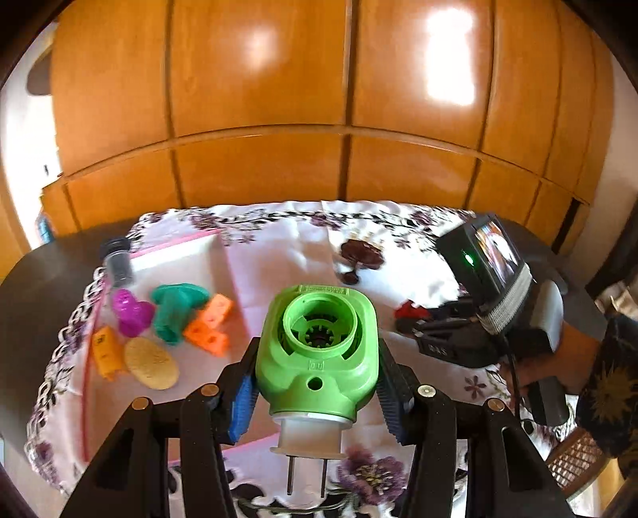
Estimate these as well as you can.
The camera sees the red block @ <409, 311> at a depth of 26 cm.
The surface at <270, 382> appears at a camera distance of 8 cm.
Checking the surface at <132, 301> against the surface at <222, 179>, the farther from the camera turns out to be the surface at <222, 179>.
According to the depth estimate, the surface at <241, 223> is 42 cm from the camera.
